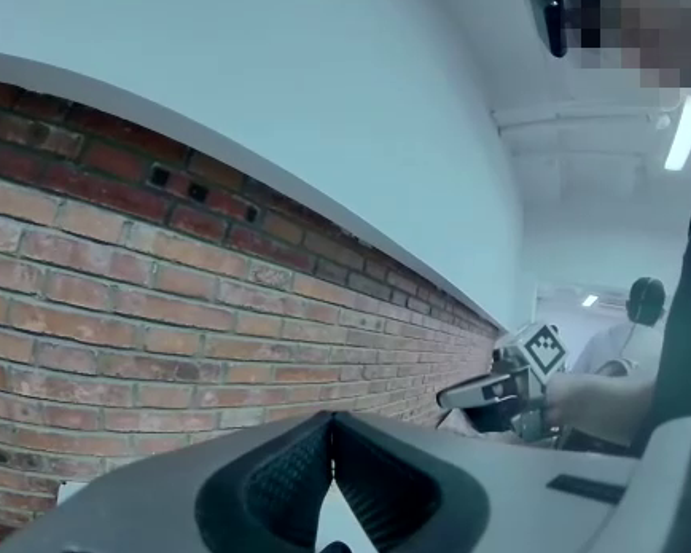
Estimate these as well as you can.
Where along the depth axis is the point at (491, 195), counting from the camera? Answer in a sentence. The depth of the point at (491, 195) is 1.40m.
What's the camera's distance to the point at (527, 279)? Answer in a sentence. The distance between the lens and the point at (527, 279) is 2.61m.
Depth reading at the point at (497, 126)? Answer in a sentence. The picture puts the point at (497, 126) at a depth of 1.63m.
From this vantage point, how far off is the point at (387, 324)? Answer in a sentence. Measured from the camera, the point at (387, 324) is 0.89m away.
What's the depth to the point at (475, 107)? Answer in a sentence. The depth of the point at (475, 107) is 1.21m.
Judging from the image, how far is the point at (497, 126) from the point at (527, 279)? Answer in a sentence. The vector from the point at (497, 126) to the point at (527, 279) has a length of 1.86m.
Depth reading at the point at (382, 397)? Answer in a sentence. The point at (382, 397) sits 0.91m from the camera.
